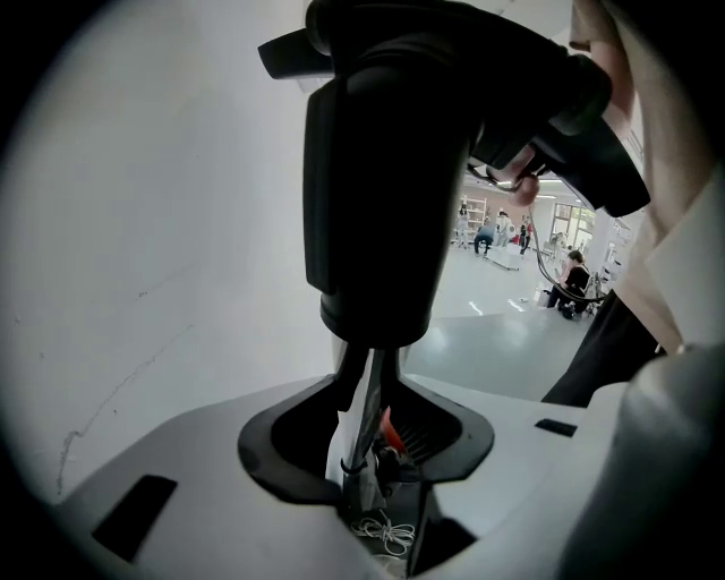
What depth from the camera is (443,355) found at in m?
1.155

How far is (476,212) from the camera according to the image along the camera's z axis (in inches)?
187.85

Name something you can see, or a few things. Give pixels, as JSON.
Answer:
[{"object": "thin black-and-white stalk", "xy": [356, 414]}]

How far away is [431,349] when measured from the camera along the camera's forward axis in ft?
4.043
